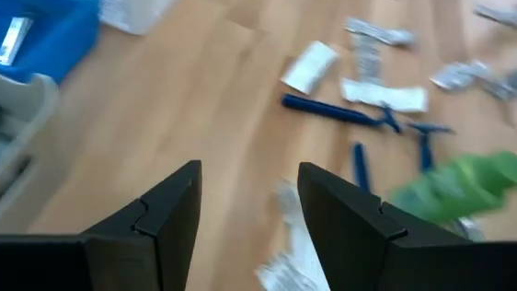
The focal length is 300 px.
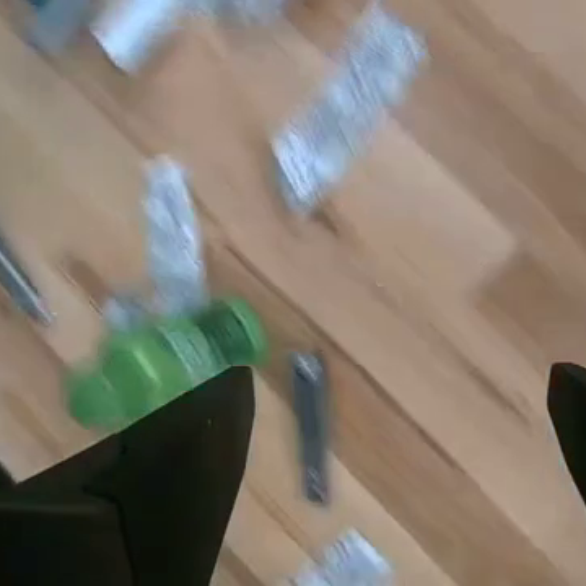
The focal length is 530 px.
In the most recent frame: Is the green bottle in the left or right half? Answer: left
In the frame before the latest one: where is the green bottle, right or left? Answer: right
